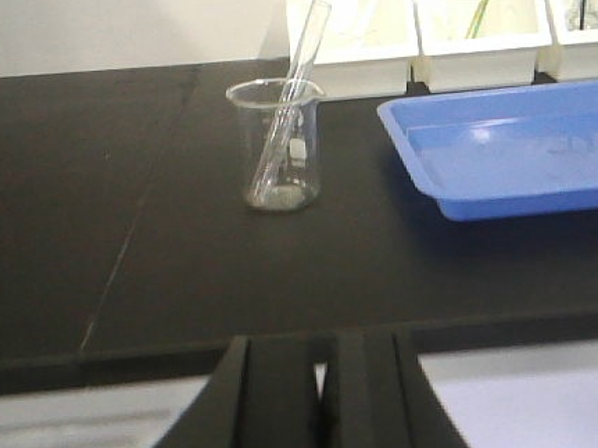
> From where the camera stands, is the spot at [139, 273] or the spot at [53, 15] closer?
The spot at [139, 273] is closer.
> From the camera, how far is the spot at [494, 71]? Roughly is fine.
The depth is 82 cm.
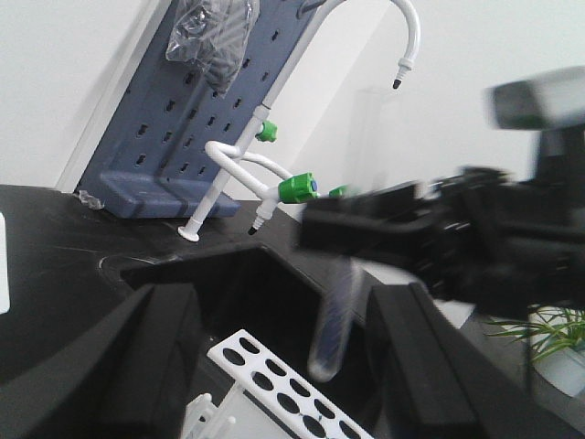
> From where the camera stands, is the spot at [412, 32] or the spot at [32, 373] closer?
The spot at [32, 373] is closer.
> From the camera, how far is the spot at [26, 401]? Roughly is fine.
The depth is 7 cm.
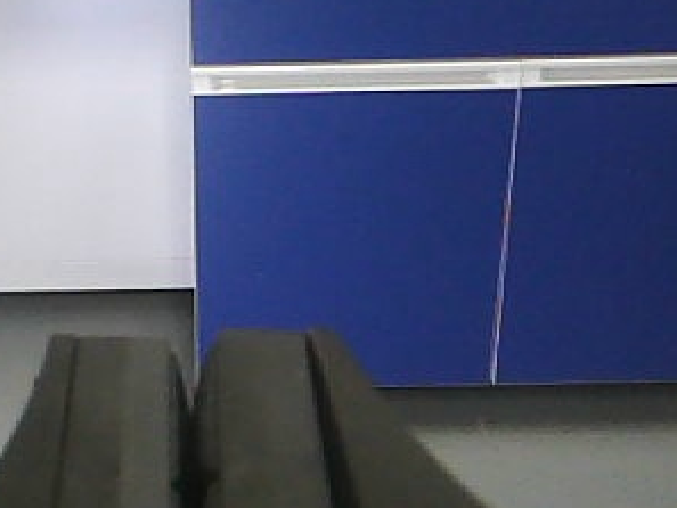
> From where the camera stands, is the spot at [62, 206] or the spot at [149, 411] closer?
The spot at [149, 411] is closer.
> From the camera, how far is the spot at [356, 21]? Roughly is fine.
The depth is 129 cm.
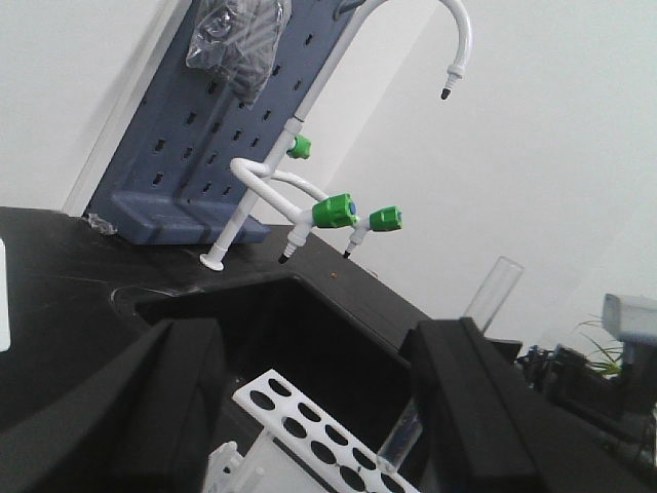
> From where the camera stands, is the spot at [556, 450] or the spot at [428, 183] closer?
The spot at [556, 450] is closer.
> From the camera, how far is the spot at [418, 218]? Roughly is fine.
The depth is 145 cm.
